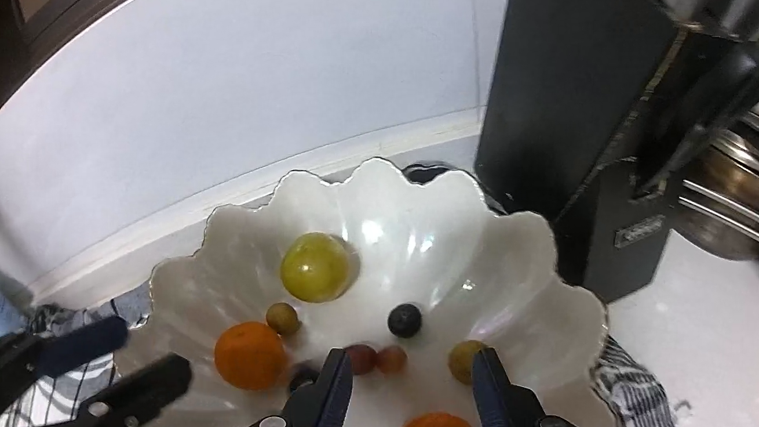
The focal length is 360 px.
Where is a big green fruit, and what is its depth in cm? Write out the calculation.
Pixel: (314, 268)
Edge pixels: (315, 232), (315, 302)
Span in the image = 302 - 232 = 70 px
Actual span ≈ 4.7 cm
Depth = focal length · actual span / span in the image = 360 · 4.7 / 70 = 24.2 cm
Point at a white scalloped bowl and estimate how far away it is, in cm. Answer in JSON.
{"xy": [407, 222], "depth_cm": 24.5}
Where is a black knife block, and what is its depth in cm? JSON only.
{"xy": [569, 94], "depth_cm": 14.3}
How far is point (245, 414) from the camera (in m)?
0.20
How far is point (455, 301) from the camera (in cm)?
22.9
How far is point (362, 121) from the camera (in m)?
0.28
